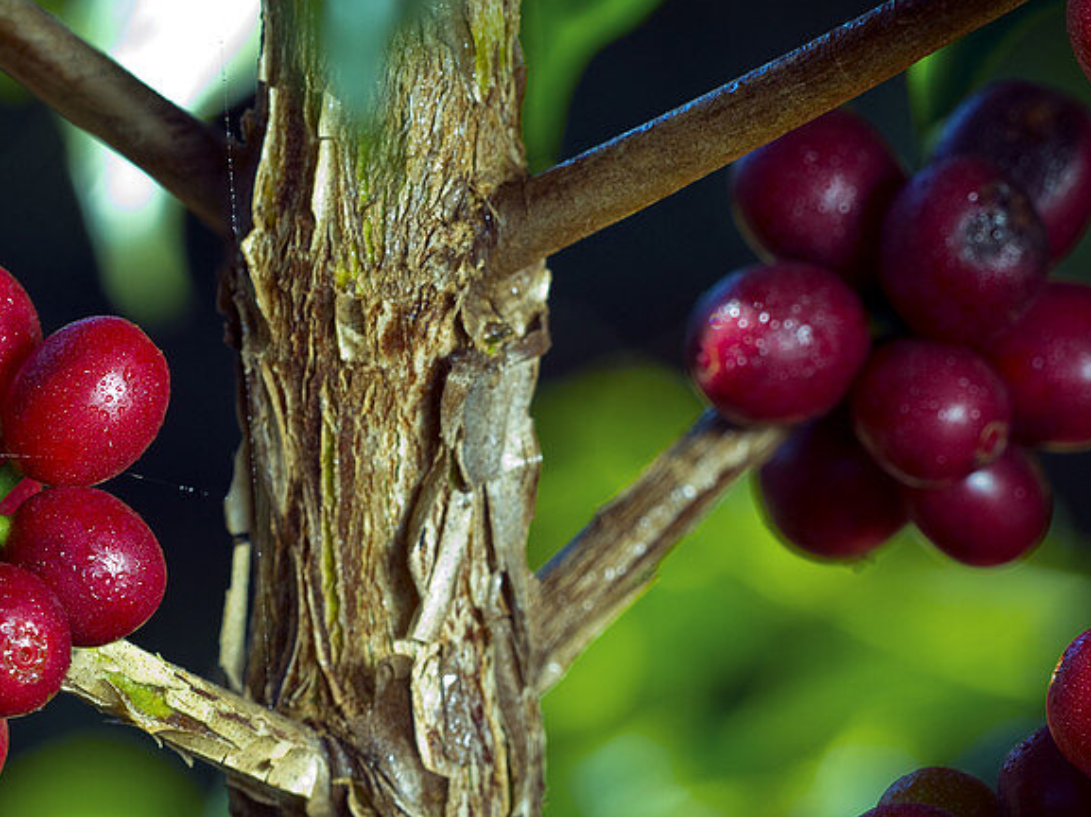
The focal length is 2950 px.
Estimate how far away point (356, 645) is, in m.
0.24
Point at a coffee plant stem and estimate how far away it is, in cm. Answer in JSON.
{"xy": [42, 55], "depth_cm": 24.3}
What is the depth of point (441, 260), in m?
0.23
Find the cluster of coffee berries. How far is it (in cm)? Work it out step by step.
Position in the image: (929, 326)
Endpoints: (849, 558), (999, 84)
Size in pixels = √((999 − 849)² + (558 − 84)²) = 497 px
Real size ≈ 4.6 cm
Distance from the camera = focal length × real size ÷ size in pixels = 2950 × 4.6 ÷ 497 = 27.3 cm
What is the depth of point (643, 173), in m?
0.23
